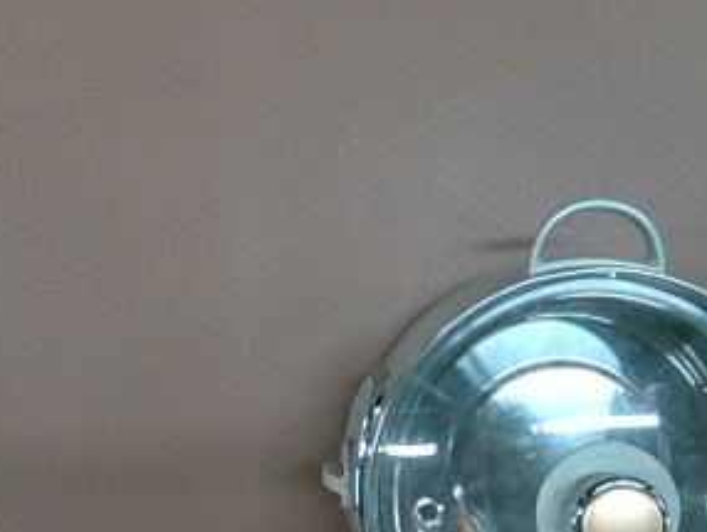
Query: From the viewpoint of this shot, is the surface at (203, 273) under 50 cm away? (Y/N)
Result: N
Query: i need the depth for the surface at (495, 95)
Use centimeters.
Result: ~63.0 cm
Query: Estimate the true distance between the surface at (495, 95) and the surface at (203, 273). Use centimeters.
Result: ~22.0 cm
